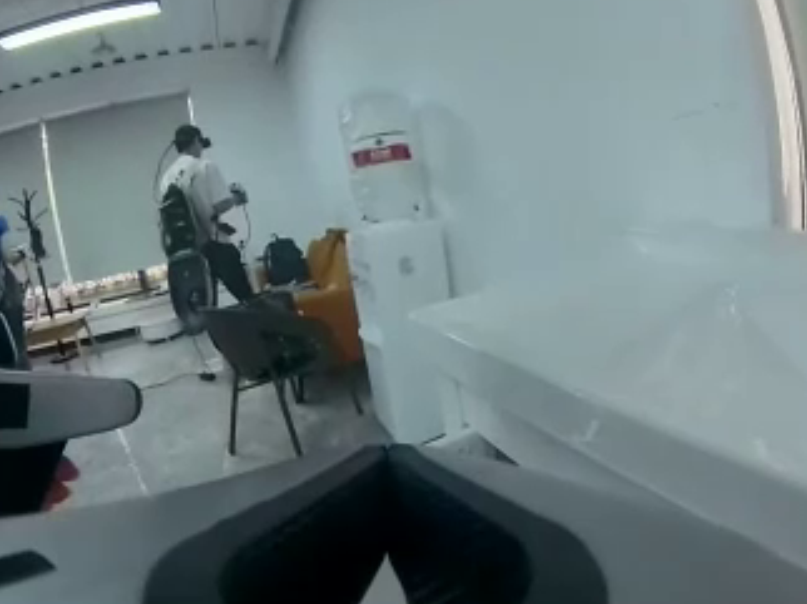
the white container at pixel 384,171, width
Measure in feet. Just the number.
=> 0.7
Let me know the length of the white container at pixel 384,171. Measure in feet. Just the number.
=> 1.5
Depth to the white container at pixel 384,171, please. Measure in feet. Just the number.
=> 4.2
